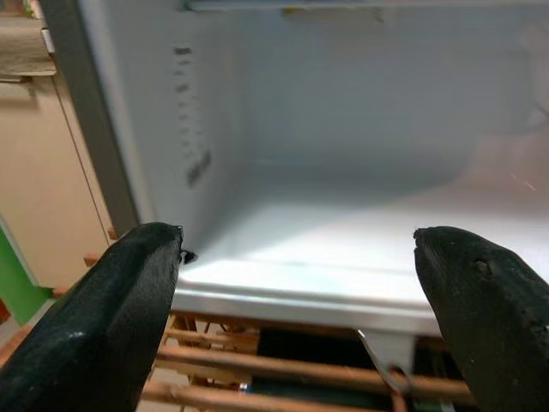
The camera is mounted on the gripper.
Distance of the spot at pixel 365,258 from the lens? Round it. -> About 30 cm.
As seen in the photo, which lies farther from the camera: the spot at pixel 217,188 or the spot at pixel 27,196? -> The spot at pixel 27,196.
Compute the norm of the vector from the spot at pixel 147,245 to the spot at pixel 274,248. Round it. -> About 24 cm.
